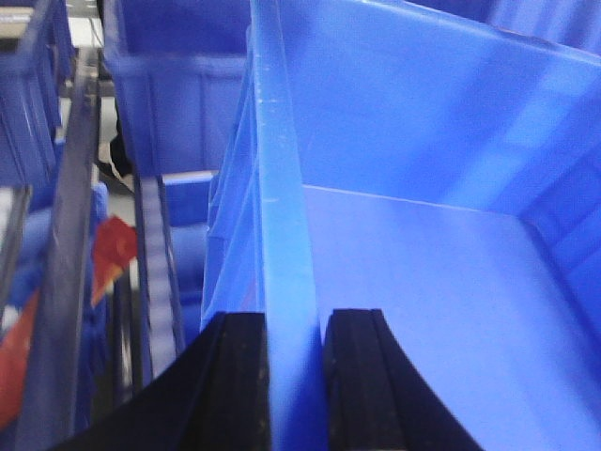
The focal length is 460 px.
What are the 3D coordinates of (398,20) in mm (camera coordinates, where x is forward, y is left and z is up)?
(267, -62, 106)

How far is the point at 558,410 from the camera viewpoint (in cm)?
31.4

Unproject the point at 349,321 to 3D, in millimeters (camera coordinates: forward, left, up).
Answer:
(102, -13, -26)

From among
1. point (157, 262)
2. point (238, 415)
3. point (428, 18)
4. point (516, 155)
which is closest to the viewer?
point (238, 415)

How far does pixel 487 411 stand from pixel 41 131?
547 millimetres

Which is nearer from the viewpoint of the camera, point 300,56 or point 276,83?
point 276,83

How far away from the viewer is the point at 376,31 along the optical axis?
0.271 metres

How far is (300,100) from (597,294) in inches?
11.23

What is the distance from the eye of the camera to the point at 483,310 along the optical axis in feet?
1.163

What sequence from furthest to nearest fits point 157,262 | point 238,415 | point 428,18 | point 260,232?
point 157,262, point 428,18, point 260,232, point 238,415

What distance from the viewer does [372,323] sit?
0.102 metres

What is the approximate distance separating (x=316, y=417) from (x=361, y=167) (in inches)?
10.99

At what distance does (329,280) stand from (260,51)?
0.184 metres

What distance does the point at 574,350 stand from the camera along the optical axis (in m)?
0.355

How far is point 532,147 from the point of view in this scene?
36.7cm

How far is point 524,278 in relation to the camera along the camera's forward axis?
38.7 cm

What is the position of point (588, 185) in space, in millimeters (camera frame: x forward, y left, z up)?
(377, -241, 16)

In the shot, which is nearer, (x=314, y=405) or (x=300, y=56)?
(x=314, y=405)

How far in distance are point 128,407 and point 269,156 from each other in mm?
82

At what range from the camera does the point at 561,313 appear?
374 mm

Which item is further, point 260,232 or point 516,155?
point 516,155

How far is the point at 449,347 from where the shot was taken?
32.2 cm

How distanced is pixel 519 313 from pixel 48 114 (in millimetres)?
564
